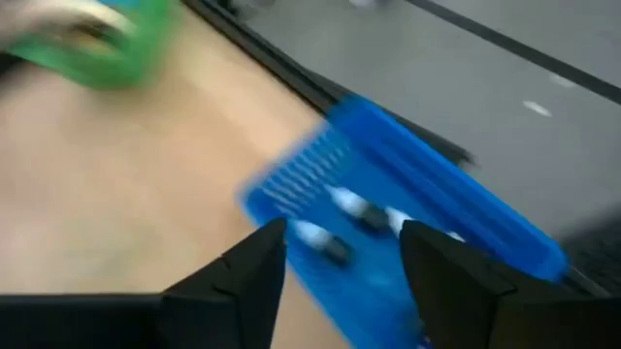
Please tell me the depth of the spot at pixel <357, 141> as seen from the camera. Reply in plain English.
The distance from the camera to the spot at pixel <357, 141> is 9.4 inches.
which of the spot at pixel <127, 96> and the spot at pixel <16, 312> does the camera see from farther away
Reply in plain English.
Of the pair the spot at pixel <127, 96> and the spot at pixel <16, 312>, the one farther out is the spot at pixel <127, 96>.
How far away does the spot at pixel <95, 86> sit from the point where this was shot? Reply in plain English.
The z-distance from the camera to the spot at pixel <95, 86> is 13.6 inches.
